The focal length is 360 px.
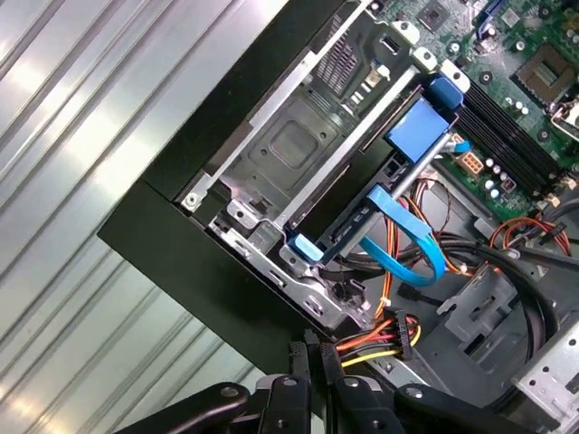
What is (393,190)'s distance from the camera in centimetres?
19.3

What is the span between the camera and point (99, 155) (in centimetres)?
33.5

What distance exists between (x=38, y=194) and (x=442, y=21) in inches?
15.86

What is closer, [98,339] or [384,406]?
[384,406]

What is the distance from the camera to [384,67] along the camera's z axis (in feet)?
0.689

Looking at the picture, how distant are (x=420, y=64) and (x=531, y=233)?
0.223 meters

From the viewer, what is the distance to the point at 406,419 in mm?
108

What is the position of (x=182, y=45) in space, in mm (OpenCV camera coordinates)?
(-99, -162, 326)

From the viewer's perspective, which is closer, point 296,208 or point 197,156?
point 197,156

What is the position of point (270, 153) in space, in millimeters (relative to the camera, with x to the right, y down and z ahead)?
(-17, -63, 331)

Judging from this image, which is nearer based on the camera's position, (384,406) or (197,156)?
(384,406)

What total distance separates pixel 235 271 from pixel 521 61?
0.320 m

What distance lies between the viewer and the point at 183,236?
0.550ft

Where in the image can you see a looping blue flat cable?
(407, 244)

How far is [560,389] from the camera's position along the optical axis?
0.190m

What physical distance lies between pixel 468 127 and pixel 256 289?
25.3 centimetres

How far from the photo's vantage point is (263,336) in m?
0.173

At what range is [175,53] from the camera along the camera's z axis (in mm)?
327
